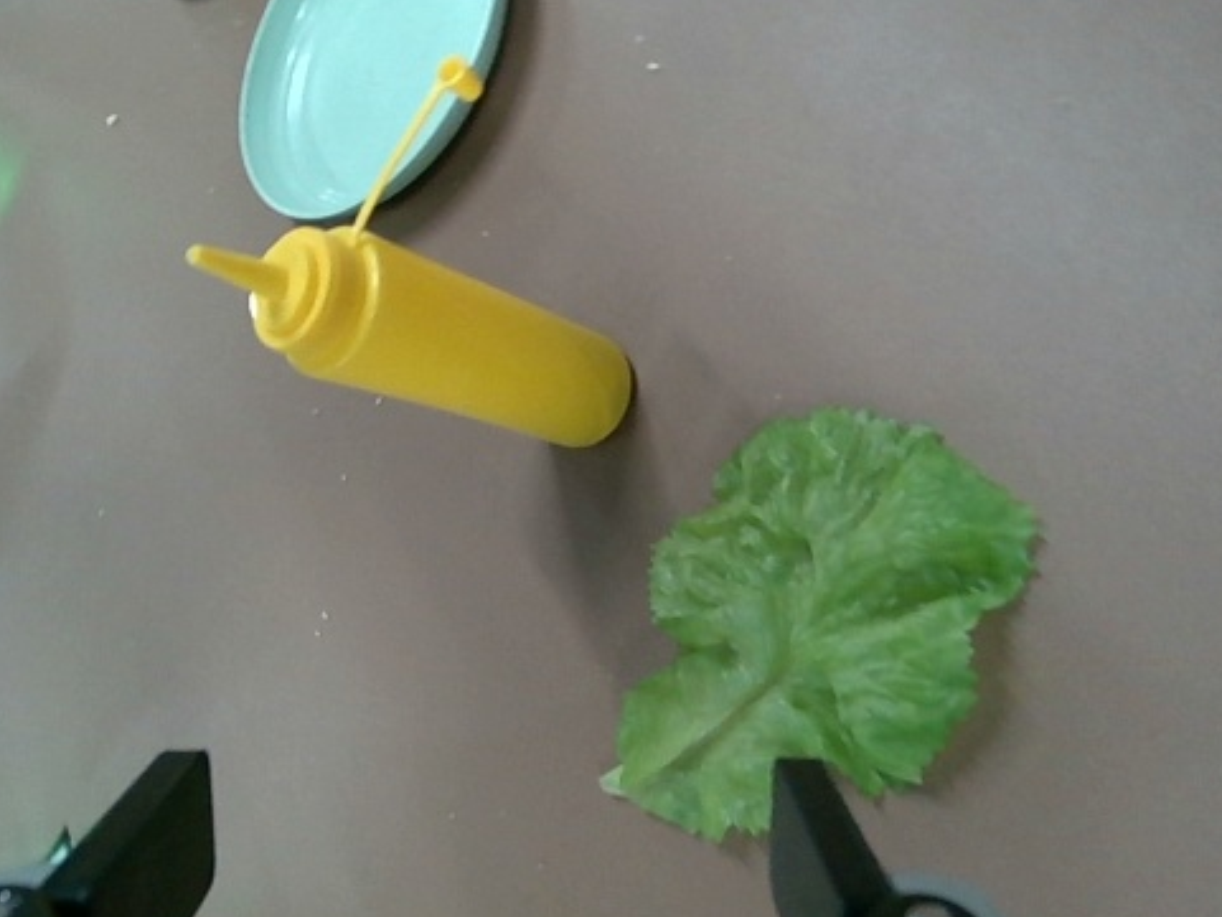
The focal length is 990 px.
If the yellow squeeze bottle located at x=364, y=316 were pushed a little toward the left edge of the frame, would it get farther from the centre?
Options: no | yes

yes

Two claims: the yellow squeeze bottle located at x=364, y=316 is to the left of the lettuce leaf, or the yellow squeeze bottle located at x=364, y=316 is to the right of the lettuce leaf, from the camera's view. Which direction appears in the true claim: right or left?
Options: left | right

left

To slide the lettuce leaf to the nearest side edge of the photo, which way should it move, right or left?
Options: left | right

right

